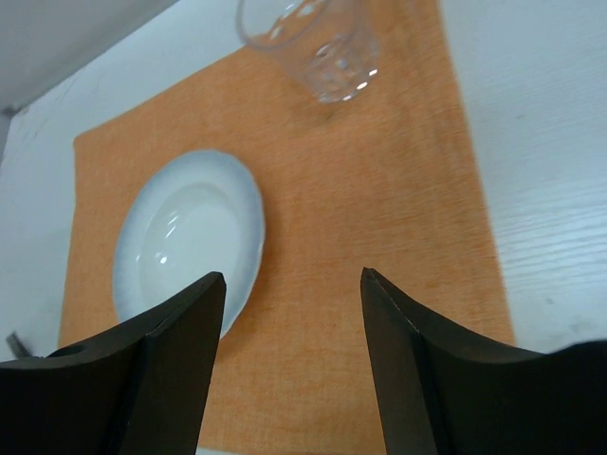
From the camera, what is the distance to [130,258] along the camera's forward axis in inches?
14.08

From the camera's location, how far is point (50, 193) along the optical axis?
0.550m

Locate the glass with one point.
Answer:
(313, 47)

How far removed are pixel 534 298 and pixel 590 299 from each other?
0.026 m

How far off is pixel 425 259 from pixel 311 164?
0.123 meters

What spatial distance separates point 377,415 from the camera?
233 millimetres

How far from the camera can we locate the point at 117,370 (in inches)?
2.58

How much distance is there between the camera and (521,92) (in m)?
0.247

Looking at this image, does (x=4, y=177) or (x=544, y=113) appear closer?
(x=544, y=113)

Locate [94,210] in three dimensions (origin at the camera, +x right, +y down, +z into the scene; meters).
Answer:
(-0.257, -0.024, 0.453)

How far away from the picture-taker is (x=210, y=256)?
33.5 centimetres

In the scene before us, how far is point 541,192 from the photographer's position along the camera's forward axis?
8.92 inches

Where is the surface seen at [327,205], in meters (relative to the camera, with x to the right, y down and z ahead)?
(0.017, -0.019, 0.292)

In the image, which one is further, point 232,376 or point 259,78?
point 259,78

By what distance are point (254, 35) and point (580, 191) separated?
0.238m

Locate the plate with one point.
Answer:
[190, 237]

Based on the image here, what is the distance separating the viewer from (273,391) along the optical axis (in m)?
0.273

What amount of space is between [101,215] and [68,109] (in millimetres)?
267

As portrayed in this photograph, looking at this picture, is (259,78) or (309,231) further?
(259,78)
